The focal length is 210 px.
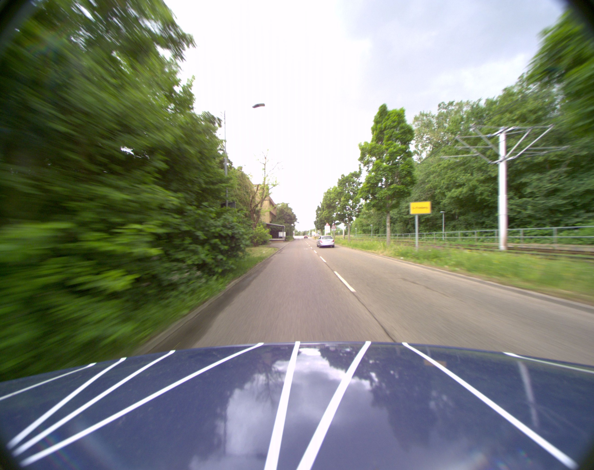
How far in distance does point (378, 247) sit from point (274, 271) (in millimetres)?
9058

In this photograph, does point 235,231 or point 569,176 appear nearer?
point 235,231

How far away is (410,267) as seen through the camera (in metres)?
9.69

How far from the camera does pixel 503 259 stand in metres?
6.86

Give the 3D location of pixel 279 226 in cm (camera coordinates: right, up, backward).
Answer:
(-514, 289, -5637)

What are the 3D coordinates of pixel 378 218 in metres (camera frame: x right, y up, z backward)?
(19.88, 4.59, -51.42)

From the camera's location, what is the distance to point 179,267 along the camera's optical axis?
5617mm

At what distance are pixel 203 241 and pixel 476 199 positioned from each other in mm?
27259

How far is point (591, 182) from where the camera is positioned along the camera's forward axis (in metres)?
14.5

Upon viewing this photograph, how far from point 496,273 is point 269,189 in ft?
68.6

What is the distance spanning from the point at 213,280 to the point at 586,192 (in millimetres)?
26149

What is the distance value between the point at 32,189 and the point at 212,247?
349cm

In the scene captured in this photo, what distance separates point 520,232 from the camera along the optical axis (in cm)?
1802

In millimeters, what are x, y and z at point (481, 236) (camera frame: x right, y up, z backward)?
(19815, 115, -22598)

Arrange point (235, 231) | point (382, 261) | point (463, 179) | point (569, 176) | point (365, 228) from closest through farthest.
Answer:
point (235, 231) → point (382, 261) → point (569, 176) → point (463, 179) → point (365, 228)

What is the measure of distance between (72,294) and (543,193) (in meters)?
26.4

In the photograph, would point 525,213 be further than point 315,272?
Yes

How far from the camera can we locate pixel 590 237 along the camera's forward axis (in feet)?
44.7

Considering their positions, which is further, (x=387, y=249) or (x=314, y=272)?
(x=387, y=249)

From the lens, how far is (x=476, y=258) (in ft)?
25.9

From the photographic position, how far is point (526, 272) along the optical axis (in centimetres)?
569

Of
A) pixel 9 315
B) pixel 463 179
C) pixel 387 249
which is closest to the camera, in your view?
pixel 9 315

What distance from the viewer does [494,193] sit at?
2019cm
